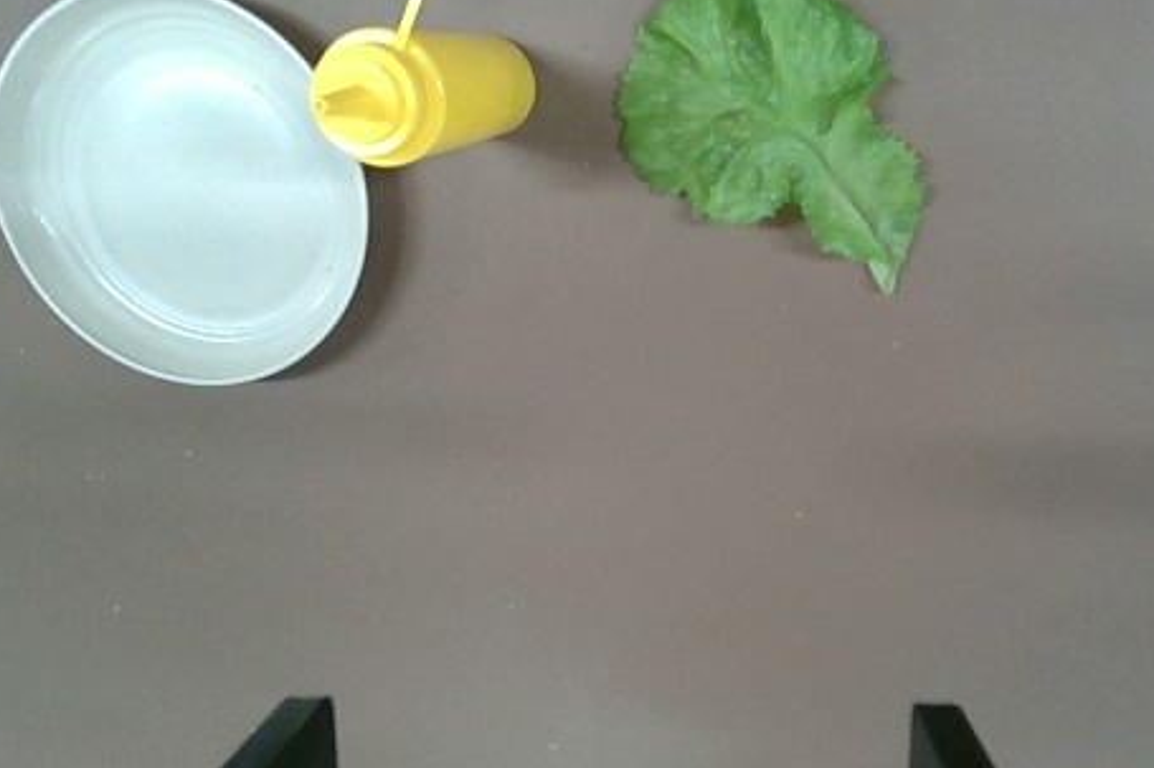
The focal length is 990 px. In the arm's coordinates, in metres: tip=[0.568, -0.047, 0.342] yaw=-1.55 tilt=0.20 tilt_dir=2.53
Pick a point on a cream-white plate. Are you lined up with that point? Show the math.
Cream-white plate: at (178, 211)
Going straight down, the gripper lands at: (748, 302)
Error right in the picture ≈ -0.294 m
Error up in the picture ≈ 0.046 m
Picture right, in the arm's axes = (cos(yaw), sin(yaw)) = (cos(-1.55), sin(-1.55)) = (0.021, -1.000)
Picture up, in the arm's axes = (-sin(yaw), cos(yaw)) = (1.000, 0.021)
Move = error right × picture right + error up × picture up = -0.294 × (0.021, -1.000) + 0.046 × (1.000, 0.021) = (0.040, 0.295) m
New position = tip + move = (0.568, -0.047) + (0.040, 0.295) = (0.608, 0.248) m
Length of the move = √(0.040² + 0.295²) = 0.298 m
Lined up (within 0.02 m)? 0.298 ≥ 0.02, so no
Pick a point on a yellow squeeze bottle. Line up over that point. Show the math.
Yellow squeeze bottle: at (404, 97)
Going straight down, the gripper lands at: (748, 302)
Error right in the picture ≈ -0.107 m
Error up in the picture ≈ 0.101 m
Picture right, in the arm's axes = (cos(yaw), sin(yaw)) = (cos(-1.55), sin(-1.55)) = (0.021, -1.000)
Picture up, in the arm's axes = (-sin(yaw), cos(yaw)) = (1.000, 0.021)
Move = error right × picture right + error up × picture up = -0.107 × (0.021, -1.000) + 0.101 × (1.000, 0.021) = (0.099, 0.109) m
New position = tip + move = (0.568, -0.047) + (0.099, 0.109) = (0.667, 0.062) m
Length of the move = √(0.099² + 0.109²) = 0.147 m
Lined up to begin with (within 0.02 m)? 0.147 ≥ 0.02, so no
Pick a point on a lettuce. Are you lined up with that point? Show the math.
Lettuce: at (754, 74)
Going straight down, the gripper lands at: (748, 302)
Error right in the picture ≈ 0.004 m
Error up in the picture ≈ 0.109 m
Picture right, in the arm's axes = (cos(yaw), sin(yaw)) = (cos(-1.55), sin(-1.55)) = (0.021, -1.000)
Picture up, in the arm's axes = (-sin(yaw), cos(yaw)) = (1.000, 0.021)
Move = error right × picture right + error up × picture up = 0.004 × (0.021, -1.000) + 0.109 × (1.000, 0.021) = (0.109, -0.002) m
New position = tip + move = (0.568, -0.047) + (0.109, -0.002) = (0.677, -0.049) m
Length of the move = √(0.109² + (-0.002)²) = 0.109 m
Lined up (within 0.02 m)? 0.109 ≥ 0.02, so no
